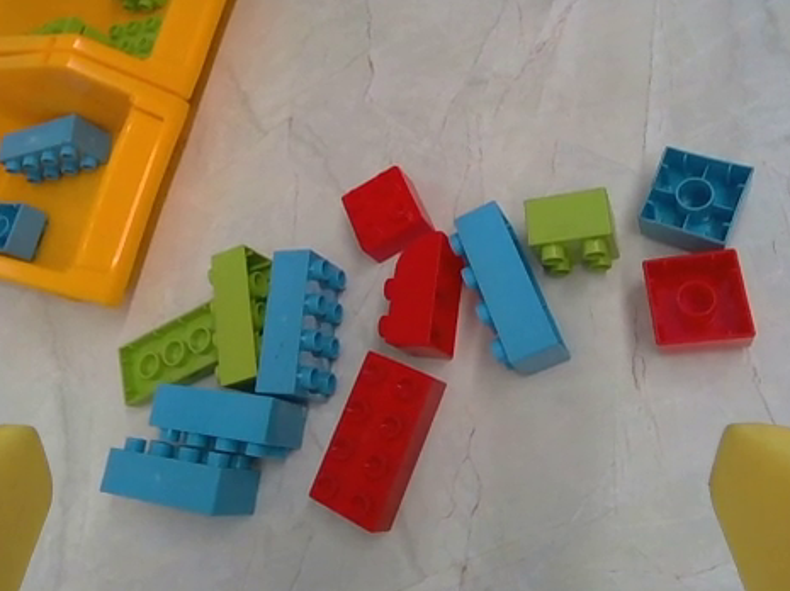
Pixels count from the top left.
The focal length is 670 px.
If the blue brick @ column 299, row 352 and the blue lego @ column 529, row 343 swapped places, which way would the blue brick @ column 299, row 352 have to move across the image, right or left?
Right
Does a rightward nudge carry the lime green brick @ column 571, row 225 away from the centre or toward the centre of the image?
Away from the centre
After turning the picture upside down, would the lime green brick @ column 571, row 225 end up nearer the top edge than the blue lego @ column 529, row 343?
No
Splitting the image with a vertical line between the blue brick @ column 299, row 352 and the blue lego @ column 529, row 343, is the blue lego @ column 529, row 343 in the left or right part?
Right
